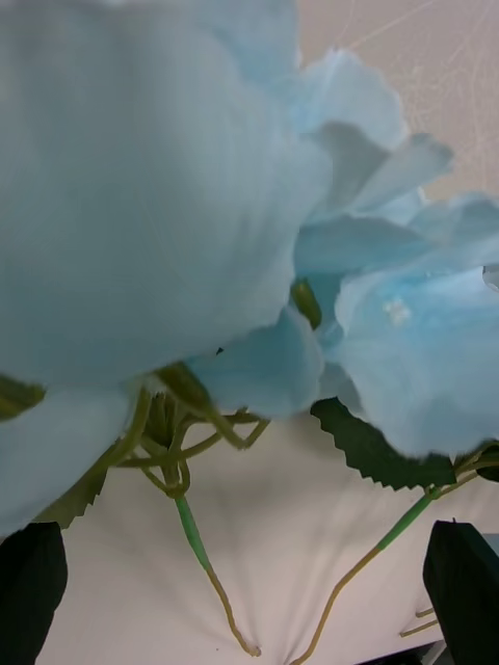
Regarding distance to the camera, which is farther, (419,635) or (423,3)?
(419,635)

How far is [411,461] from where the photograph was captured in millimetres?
147

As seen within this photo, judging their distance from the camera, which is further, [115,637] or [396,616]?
[396,616]

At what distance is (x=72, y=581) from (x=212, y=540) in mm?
60

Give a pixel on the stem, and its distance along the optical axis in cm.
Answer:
(199,540), 18.1 cm

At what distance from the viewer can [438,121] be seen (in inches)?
5.50

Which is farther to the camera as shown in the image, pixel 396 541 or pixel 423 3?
pixel 396 541

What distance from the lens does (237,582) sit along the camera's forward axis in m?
0.208

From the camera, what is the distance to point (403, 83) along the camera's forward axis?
12.9cm

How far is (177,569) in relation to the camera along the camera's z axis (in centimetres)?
18.4

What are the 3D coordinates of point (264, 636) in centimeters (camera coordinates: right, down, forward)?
(1.0, 18.4, 24.3)

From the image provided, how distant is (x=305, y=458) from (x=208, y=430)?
0.185 ft

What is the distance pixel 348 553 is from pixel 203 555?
10.2 centimetres

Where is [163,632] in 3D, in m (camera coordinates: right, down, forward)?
(-0.041, 0.149, 0.200)

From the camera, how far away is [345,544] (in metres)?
0.236

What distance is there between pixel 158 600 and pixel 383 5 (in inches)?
9.63

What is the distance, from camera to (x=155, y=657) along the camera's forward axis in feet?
0.677

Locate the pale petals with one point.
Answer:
[156,198]

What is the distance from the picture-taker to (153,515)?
0.538 feet
